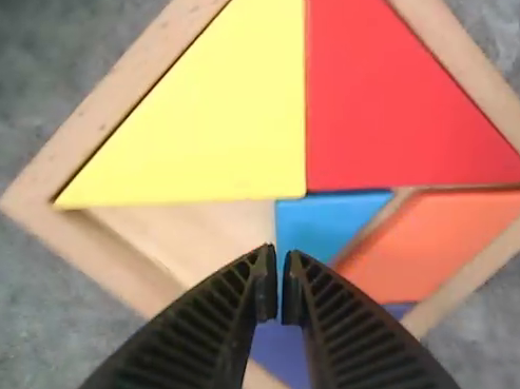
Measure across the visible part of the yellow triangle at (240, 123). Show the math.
Actual size ≈ 4.7 cm
Edges: (174, 65), (305, 181)
Size in the image = sqrt((305 - 174)^2 + (181 - 65)^2) = 175 px
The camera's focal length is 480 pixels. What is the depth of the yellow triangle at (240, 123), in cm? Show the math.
Depth = focal length * actual size / size in the image = 480 * 4.7 / 175 = 12.9 cm
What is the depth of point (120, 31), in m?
0.13
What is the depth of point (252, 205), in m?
0.15
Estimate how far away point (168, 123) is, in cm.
12.9
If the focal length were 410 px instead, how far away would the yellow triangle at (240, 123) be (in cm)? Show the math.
Depth = focal length * actual size / size in the image = 410 * 4.7 / 175 = 11.0 cm
